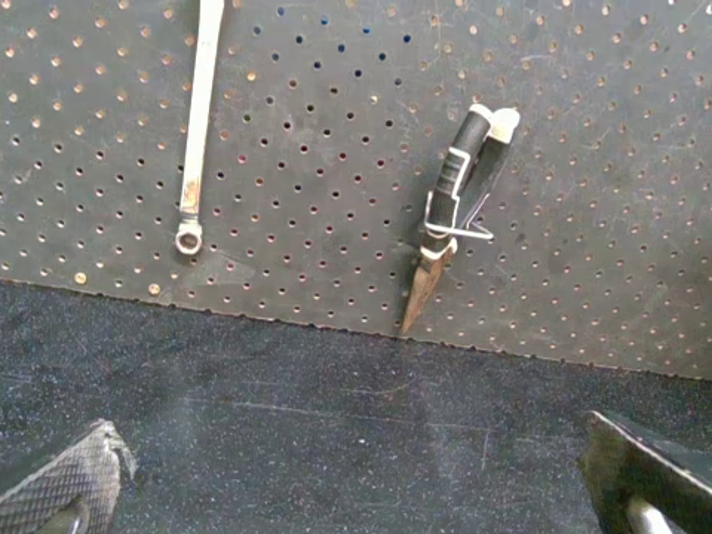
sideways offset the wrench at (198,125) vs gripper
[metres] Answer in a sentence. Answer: For the fingers to line up with the wrench at (198,125), the hand should shift 0.11 m to the left.
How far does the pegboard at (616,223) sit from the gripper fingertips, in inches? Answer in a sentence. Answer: Distance from the claw tips to the pegboard at (616,223) is estimated at 13 in.
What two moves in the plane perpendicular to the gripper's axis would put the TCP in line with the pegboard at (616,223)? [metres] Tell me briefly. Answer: You'd move 0.18 m to the right and 0.05 m down.
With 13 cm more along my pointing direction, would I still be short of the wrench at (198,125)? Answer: Yes.
